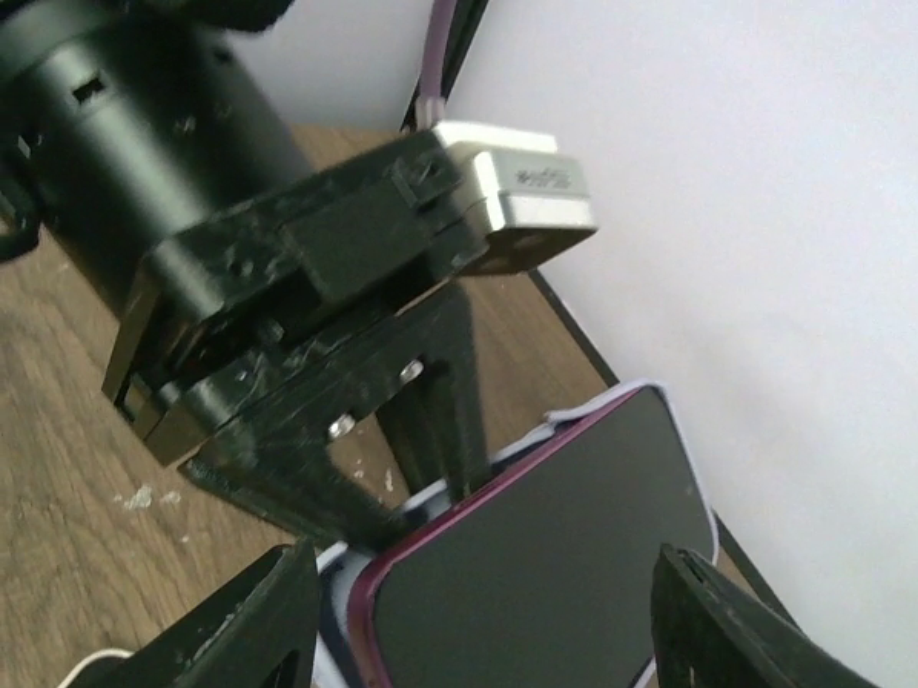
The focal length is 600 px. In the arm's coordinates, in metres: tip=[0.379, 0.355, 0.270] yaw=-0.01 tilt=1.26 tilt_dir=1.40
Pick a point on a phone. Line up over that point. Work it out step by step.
Phone: pixel (502, 621)
Where the gripper would land: (431, 644)
Gap right in the picture: about 0.018 m
Gap up in the picture: about 0.010 m
Picture right, in the arm's axes = (cos(yaw), sin(yaw)) = (cos(-0.01), sin(-0.01)) = (1.000, -0.010)
Picture up, in the arm's axes = (-sin(yaw), cos(yaw)) = (0.010, 1.000)
Move = gap right * picture right + gap up * picture up = 0.018 * (1.000, -0.010) + 0.010 * (0.010, 1.000) = (0.018, 0.010) m
Goal = tip + move = (0.379, 0.355) + (0.018, 0.010) = (0.397, 0.365) m
Distance to move = sqrt(0.018^2 + 0.010^2) = 0.021 m
Lined up to begin with (within 0.02 m)? 0.021 >= 0.02, so no
